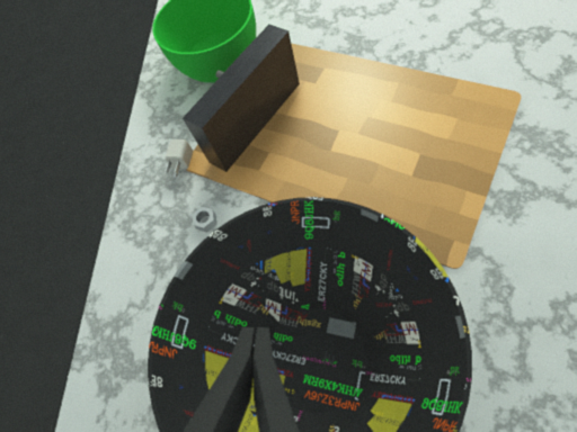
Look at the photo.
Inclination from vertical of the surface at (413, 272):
31°
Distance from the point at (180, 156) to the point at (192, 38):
23.9 centimetres
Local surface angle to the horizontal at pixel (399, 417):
53°
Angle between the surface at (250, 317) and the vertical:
40°
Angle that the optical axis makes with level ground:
61°
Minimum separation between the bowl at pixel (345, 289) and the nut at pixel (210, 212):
10.4 centimetres
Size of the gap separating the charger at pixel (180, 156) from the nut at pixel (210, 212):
5.9 centimetres
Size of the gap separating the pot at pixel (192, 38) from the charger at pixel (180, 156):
10.7 centimetres
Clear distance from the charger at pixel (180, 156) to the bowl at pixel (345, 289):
17.2 centimetres
